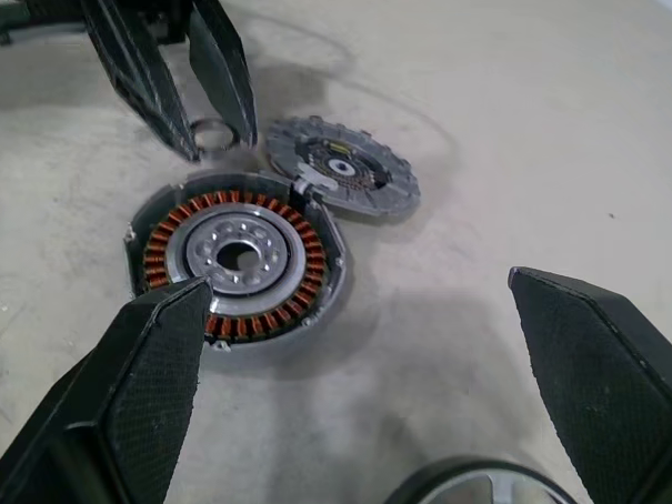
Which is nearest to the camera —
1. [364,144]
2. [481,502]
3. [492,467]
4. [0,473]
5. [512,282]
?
[0,473]

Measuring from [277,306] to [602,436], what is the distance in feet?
0.41

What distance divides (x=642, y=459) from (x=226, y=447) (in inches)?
5.50

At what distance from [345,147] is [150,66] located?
14.0 cm

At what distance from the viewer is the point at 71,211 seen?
0.21 metres

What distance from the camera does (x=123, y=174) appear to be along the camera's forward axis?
232mm

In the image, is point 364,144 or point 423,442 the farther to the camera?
point 364,144

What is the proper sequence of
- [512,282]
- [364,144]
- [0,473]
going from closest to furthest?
1. [0,473]
2. [512,282]
3. [364,144]

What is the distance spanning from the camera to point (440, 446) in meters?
0.18

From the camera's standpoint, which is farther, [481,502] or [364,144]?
[364,144]

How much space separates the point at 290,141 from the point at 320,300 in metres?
0.10

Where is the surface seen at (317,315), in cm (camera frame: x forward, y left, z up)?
(17.7, 0.7, -2.6)

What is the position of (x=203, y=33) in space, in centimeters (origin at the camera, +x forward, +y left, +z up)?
(16.9, 5.2, 8.5)

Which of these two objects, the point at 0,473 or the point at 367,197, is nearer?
the point at 0,473

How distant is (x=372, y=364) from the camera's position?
196 millimetres

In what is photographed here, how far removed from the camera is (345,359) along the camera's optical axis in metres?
0.19

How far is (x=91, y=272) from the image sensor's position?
19.5cm

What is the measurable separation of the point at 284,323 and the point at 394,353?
58mm

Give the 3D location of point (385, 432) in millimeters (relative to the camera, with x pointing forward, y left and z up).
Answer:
(179, -21, -75)

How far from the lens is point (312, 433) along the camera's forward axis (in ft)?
0.57

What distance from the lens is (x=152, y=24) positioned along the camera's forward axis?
0.17 meters

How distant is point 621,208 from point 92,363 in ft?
1.05

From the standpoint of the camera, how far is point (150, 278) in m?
0.17
